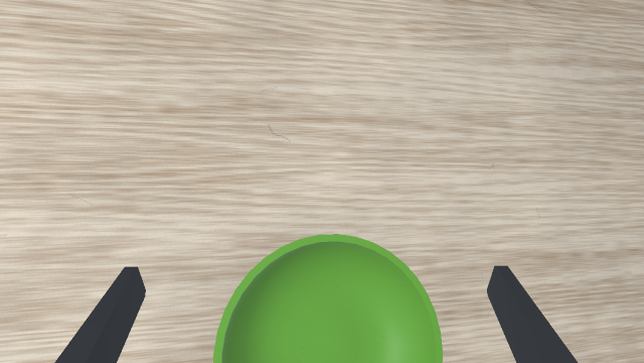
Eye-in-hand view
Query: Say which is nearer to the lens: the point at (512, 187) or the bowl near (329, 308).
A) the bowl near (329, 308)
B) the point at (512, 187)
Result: A
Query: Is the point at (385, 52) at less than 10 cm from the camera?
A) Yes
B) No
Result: B
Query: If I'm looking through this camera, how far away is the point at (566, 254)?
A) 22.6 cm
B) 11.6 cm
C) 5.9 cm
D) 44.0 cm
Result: A
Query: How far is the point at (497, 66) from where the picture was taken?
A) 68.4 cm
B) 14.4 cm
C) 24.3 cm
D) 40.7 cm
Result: C
